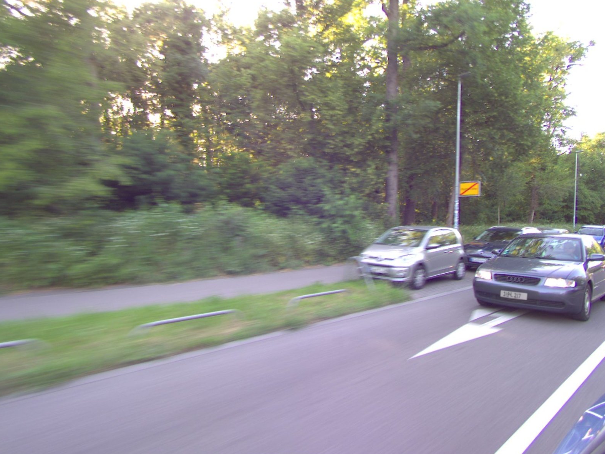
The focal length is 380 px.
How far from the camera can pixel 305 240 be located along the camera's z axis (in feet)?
40.5

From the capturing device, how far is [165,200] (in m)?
11.5

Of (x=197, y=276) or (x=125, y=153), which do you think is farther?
(x=125, y=153)

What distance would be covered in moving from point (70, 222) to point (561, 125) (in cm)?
4616

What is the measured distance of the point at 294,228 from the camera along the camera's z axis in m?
12.3

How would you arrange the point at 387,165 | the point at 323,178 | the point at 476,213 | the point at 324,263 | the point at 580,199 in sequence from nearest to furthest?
the point at 324,263, the point at 323,178, the point at 387,165, the point at 476,213, the point at 580,199

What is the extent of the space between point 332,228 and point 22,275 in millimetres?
8913

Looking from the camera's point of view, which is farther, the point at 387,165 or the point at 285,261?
the point at 387,165

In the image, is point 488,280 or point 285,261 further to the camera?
point 285,261

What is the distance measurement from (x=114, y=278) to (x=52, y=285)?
1.14 metres

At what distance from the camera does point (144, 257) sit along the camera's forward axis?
8.72 meters

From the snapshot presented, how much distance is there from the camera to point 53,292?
280 inches

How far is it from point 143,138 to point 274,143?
8.78m

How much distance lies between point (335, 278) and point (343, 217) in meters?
3.64

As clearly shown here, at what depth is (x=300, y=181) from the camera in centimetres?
1536

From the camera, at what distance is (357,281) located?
8996 millimetres

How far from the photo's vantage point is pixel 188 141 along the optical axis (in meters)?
24.3

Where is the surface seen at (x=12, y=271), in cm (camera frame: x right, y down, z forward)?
(-548, 81, 706)

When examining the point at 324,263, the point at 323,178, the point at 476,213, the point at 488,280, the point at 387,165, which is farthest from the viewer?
the point at 476,213

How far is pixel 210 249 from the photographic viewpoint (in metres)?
10.2

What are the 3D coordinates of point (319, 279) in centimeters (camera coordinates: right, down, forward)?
(38, 115, 872)

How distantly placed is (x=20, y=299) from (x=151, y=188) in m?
5.17

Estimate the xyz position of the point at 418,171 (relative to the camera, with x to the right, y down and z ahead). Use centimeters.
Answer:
(655, -301, 2171)
